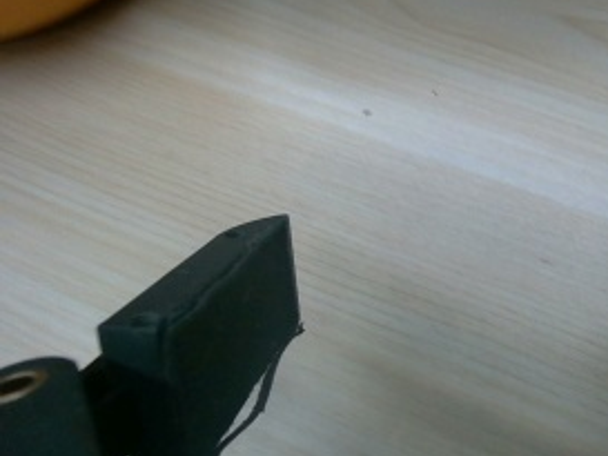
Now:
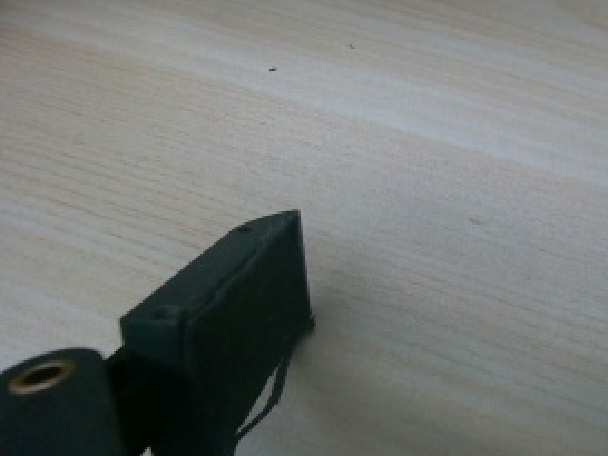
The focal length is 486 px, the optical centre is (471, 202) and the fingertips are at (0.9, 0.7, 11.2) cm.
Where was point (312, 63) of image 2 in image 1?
[401, 108]
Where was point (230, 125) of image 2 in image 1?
[331, 163]
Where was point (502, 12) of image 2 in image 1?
[569, 64]
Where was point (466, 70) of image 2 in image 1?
[537, 120]
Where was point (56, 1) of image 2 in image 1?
[182, 41]
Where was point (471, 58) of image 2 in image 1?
[541, 109]
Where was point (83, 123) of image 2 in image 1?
[208, 156]
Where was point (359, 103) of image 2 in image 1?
[444, 148]
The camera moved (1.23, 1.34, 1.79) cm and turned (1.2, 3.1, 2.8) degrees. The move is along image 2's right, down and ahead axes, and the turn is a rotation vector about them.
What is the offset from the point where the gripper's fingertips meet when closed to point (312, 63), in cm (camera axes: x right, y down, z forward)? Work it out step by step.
In image 1: (401, 108)
Lens distortion: small
Without the rotation = (401, 108) rotated by (-1.2, -3.1, -2.8) degrees = (370, 122)
Disparity in y = 122 - 63 = 59 px
Pixels from centre = 122 - 202 = -80 px
Depth = (focal length * move down - pixels from centre * move ahead) / disparity = (486 * 1.34 - (-80) * 1.79) / 59 = (651.24 - (-143.2)) / 59 = 794.44 / 59 = 13.5 cm
Right of the camera = (x - centre x) * depth / focal length = (312 - 471) * 13.5 / 486 = -4.4 cm
Down from the camera = (y - centre y) * depth / focal length = (63 - 202) * 13.5 / 486 = -3.9 cm
From the fingertips = (right, down, depth) - fingertips = (-4.4, -3.9, 13.5) - (0.9, 0.7, 11.2) = (-5.3, -4.6, 2.3) cm
Would the fingertips close on that exact spot? no
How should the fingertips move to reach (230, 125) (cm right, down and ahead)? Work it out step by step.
In image 1: (331, 163)
Lens distortion: small
Without the rotation = (331, 163) rotated by (-1.2, -3.1, -2.8) degrees = (301, 180)
Disparity in x = 301 - 230 = 71 px
Pixels from centre = 301 - 471 = -170 px
Depth = (focal length * move right - pixels from centre * move ahead) / disparity = (486 * 1.23 - (-170) * 1.79) / 71 = (597.78 - (-304.3)) / 71 = 902.08 / 71 = 12.7 cm
Right of the camera = (x - centre x) * depth / focal length = (230 - 471) * 12.7 / 486 = -6.3 cm
Down from the camera = (y - centre y) * depth / focal length = (125 - 202) * 12.7 / 486 = -2.0 cm
From the fingertips = (right, down, depth) - fingertips = (-6.3, -2.0, 12.7) - (0.9, 0.7, 11.2) = (-7.2, -2.7, 1.5) cm
Would the fingertips close on that exact spot? no
